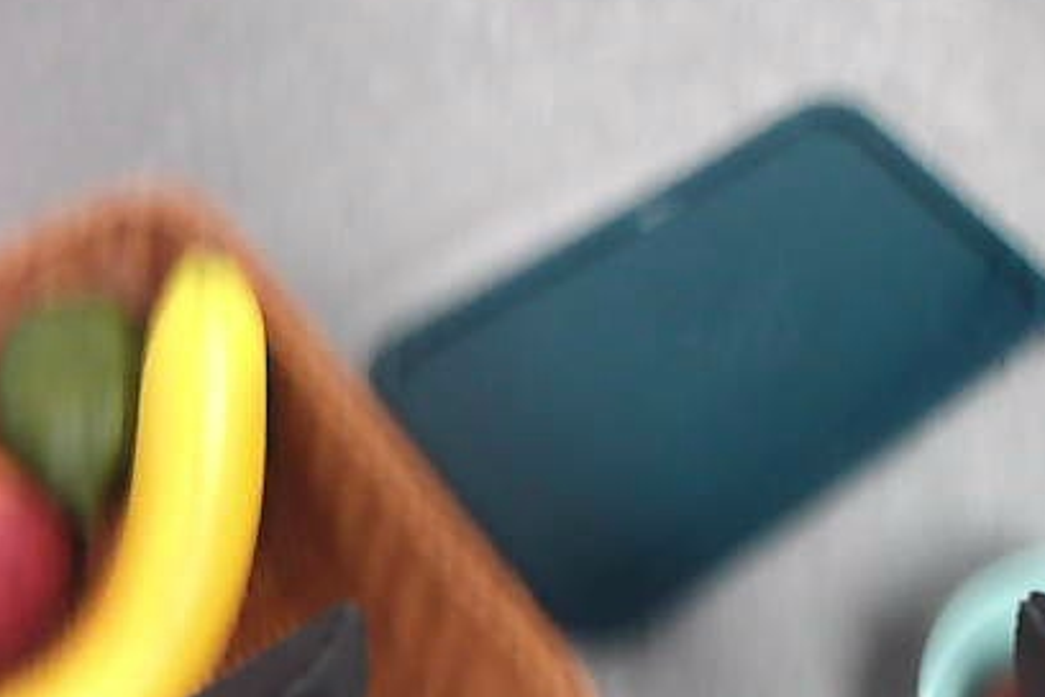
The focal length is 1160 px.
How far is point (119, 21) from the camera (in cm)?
56.0
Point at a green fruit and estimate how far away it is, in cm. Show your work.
Position in the image: (70, 362)
Edges: (56, 493), (73, 301)
Apparent size = sqrt((73 - 56)^2 + (493 - 301)^2) = 193 px
Actual size: about 6.7 cm
Distance = focal length * actual size / apparent size = 1160 * 6.7 / 193 = 40.3 cm
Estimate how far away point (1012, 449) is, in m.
0.472
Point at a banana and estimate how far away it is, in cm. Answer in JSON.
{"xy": [149, 631], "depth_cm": 35.8}
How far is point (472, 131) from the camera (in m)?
0.540
